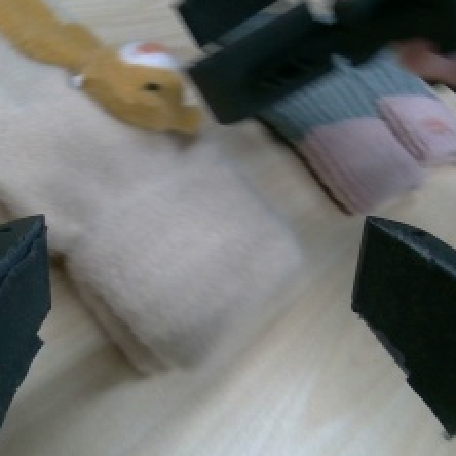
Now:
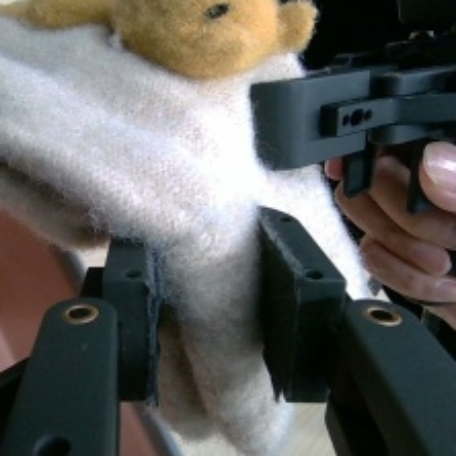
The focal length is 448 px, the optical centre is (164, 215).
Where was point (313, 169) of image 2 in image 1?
moved
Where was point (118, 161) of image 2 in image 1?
moved
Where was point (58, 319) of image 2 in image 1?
on the gripper
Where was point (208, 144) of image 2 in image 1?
moved
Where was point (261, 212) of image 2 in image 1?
moved
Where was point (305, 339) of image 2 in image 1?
on the gripper
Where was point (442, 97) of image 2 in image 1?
moved
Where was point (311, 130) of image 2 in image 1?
moved
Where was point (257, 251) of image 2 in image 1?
moved
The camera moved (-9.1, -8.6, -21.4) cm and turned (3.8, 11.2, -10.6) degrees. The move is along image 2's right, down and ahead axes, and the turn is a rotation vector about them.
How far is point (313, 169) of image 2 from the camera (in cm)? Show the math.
In image 1: it moved, so can't triangulate
Estimated depth ≈ 14.0 cm
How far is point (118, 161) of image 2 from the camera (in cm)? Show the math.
In image 1: it moved, so can't triangulate
Estimated depth ≈ 8.3 cm
